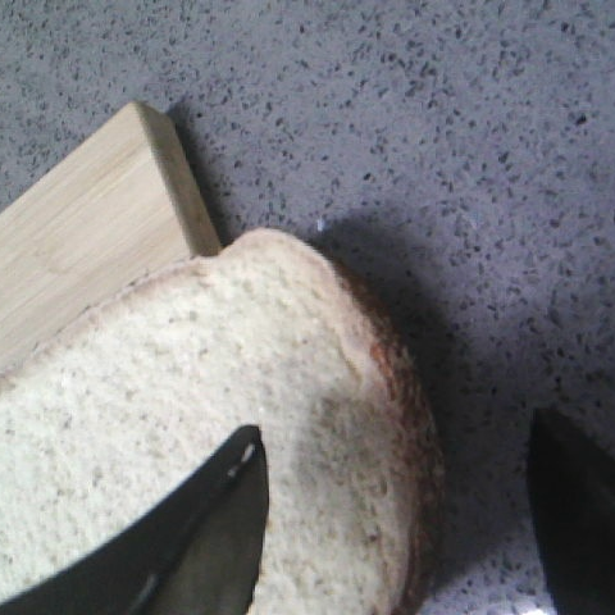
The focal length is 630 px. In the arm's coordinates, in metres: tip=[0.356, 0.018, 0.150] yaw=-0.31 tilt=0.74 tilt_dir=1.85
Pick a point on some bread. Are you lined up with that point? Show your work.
Bread: at (250, 333)
Where the gripper would land, going straight down: (446, 462)
Offset right in the picture: about -0.045 m
Offset up in the picture: about 0.031 m
Picture right, in the arm's axes = (cos(yaw), sin(yaw)) = (cos(-0.31), sin(-0.31)) = (0.952, -0.305)
Picture up, in the arm's axes = (-sin(yaw), cos(yaw)) = (0.305, 0.952)
Move = offset right * picture right + offset up * picture up = -0.045 * (0.952, -0.305) + 0.031 * (0.305, 0.952) = (-0.033, 0.043) m
Goal = tip + move = (0.356, 0.018) + (-0.033, 0.043) = (0.323, 0.061) m
Distance to move = sqrt((-0.033)^2 + 0.043^2) = 0.054 m
Lined up (within 0.02 m)? 0.054 >= 0.02, so no
